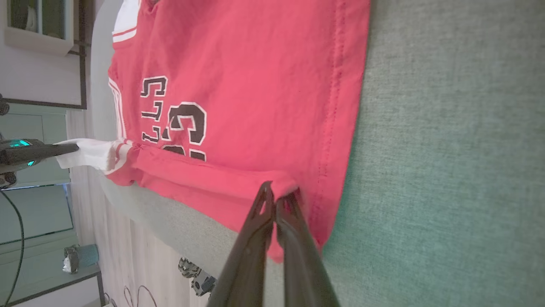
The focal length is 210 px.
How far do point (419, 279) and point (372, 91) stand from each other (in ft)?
0.37

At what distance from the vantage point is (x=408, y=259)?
122 mm

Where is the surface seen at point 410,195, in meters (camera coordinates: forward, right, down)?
(0.117, 0.078, 0.014)

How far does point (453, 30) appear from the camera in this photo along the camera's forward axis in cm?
9.7

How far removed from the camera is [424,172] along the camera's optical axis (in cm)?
11.1

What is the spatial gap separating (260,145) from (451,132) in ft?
0.39

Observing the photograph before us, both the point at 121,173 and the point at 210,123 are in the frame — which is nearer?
the point at 210,123

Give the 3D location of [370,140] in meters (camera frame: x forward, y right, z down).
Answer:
(0.125, 0.059, -0.018)

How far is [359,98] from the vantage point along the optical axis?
0.415 feet

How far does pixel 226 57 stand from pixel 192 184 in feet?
0.39

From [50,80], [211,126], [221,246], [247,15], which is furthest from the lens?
[50,80]

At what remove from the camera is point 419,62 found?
10.6cm

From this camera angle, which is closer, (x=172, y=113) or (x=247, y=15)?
(x=247, y=15)

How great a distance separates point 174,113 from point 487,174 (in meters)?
0.27

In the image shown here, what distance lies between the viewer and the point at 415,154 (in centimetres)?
11.3

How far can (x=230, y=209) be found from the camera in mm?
195

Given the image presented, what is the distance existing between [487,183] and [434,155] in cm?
2.6

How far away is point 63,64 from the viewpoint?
1674 millimetres

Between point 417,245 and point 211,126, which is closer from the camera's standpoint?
point 417,245

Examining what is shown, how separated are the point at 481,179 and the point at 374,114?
0.06 metres

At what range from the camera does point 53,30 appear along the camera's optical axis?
1.42 metres

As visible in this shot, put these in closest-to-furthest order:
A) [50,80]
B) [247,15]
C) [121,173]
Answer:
[247,15] < [121,173] < [50,80]

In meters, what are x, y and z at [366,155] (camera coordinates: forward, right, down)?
(0.127, 0.057, -0.009)
